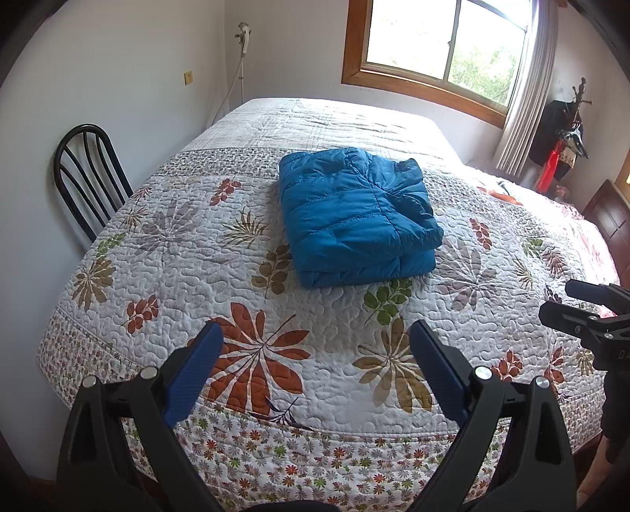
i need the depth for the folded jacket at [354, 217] ~12.7 inches
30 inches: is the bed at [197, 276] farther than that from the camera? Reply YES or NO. NO
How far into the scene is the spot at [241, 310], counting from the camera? ~13.1 inches
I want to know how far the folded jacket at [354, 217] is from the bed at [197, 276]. ~10.4 inches
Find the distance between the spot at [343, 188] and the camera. ~13.4 inches
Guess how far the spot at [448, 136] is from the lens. ~64.7 inches
